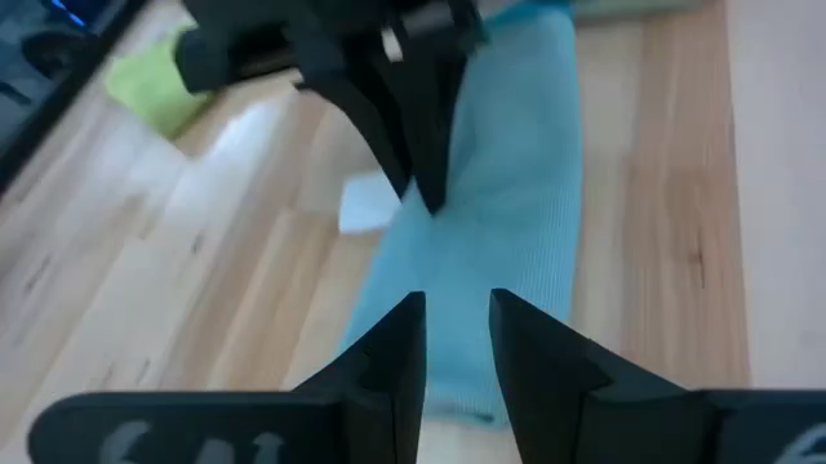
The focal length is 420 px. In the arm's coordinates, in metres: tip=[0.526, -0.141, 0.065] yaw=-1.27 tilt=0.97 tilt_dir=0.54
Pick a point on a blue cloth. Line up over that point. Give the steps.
Blue cloth: at (497, 240)
Spot straight below the gripper: (498, 372)
Offset right in the picture ≈ 0.006 m
Offset up in the picture ≈ 0.055 m
Picture right, in the arm's axes = (cos(yaw), sin(yaw)) = (cos(-1.27), sin(-1.27)) = (0.296, -0.955)
Picture up, in the arm's axes = (-sin(yaw), cos(yaw)) = (0.955, 0.296)
Move = offset right * picture right + offset up * picture up = 0.006 * (0.296, -0.955) + 0.055 * (0.955, 0.296) = (0.054, 0.011) m
Goal = tip + move = (0.526, -0.141) + (0.054, 0.011) = (0.580, -0.130) m
Length of the move = sqrt(0.054^2 + 0.011^2) = 0.055 m
Already lined up (within 0.02 m)? 0.055 >= 0.02, so no
